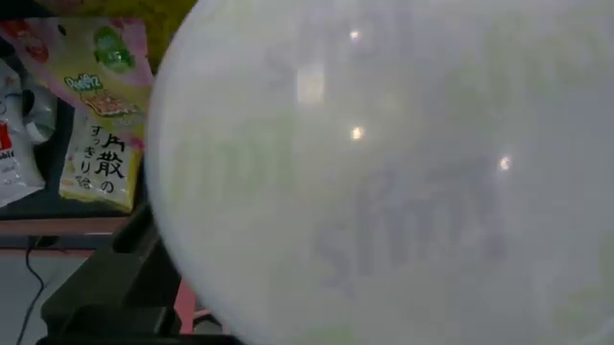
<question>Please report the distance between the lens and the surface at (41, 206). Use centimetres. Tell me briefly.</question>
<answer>The surface at (41, 206) lies at roughly 47.6 centimetres from the camera.</answer>
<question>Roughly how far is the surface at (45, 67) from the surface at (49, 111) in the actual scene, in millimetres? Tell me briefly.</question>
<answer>The distance of the surface at (45, 67) from the surface at (49, 111) is about 273 millimetres.</answer>
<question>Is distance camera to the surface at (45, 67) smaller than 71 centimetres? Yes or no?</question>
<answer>yes</answer>
